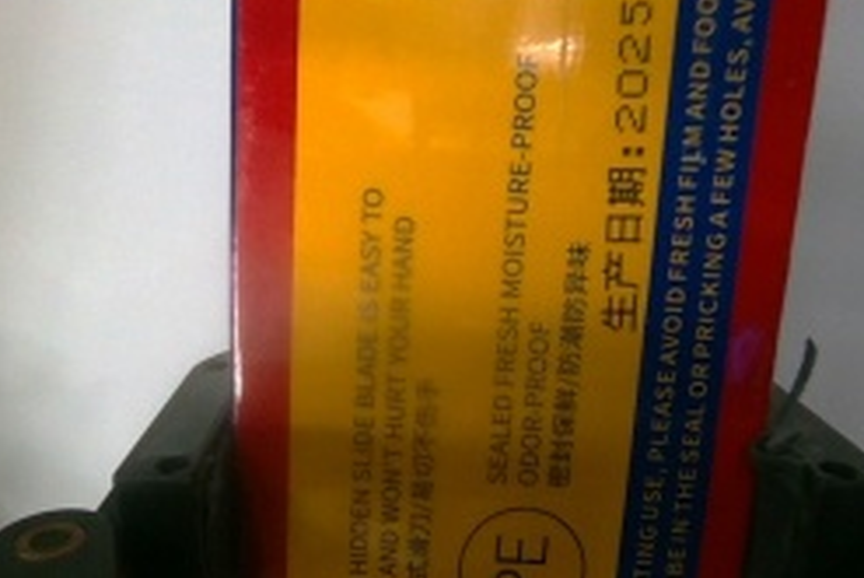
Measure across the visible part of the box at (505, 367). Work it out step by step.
Physical size ≈ 5.3 cm
Endpoints: (243, 367), (771, 367)
Size in pixels = 771 - 243 = 528 px
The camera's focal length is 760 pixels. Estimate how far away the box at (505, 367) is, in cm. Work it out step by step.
Distance = focal length · physical size / size in pixels = 760 · 5.3 / 528 = 7.6 cm
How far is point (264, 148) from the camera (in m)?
0.074
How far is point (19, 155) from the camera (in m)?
0.326
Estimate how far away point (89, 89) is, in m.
0.304
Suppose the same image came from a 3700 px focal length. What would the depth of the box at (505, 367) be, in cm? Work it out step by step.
Distance = focal length · physical size / size in pixels = 3700 · 5.3 / 528 = 37.1 cm
